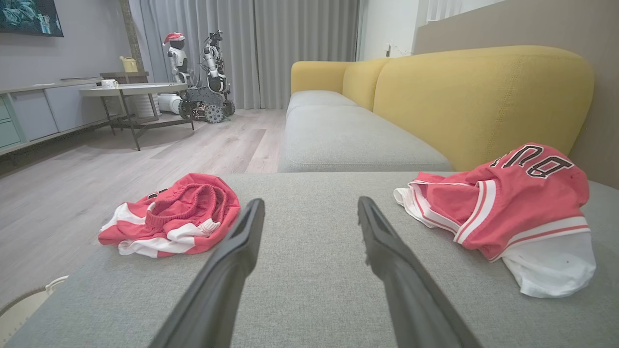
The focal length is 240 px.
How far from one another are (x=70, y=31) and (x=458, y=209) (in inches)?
131.90

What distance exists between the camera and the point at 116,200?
114.9cm

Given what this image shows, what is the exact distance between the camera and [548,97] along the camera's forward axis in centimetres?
61.0

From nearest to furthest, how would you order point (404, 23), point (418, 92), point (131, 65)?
1. point (418, 92)
2. point (404, 23)
3. point (131, 65)

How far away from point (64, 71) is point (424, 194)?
310.0 cm

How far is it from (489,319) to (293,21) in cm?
388.7

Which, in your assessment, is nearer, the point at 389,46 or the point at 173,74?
the point at 389,46

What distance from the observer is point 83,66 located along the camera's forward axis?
222.4 centimetres

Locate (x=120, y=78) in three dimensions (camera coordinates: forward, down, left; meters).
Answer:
(2.291, -1.062, 1.890)

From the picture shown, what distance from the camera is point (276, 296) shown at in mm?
254

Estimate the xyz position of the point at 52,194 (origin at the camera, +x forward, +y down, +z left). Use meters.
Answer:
(1.190, 0.053, 1.359)

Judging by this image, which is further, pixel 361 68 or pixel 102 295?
pixel 361 68

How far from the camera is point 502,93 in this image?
63.6 cm

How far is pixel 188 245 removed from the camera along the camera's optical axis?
0.985ft

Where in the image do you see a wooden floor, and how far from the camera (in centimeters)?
(193,149), 185.5 centimeters

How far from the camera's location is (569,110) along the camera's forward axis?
62.5cm

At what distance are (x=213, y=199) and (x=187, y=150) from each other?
1730mm

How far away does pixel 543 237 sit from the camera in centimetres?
26.6
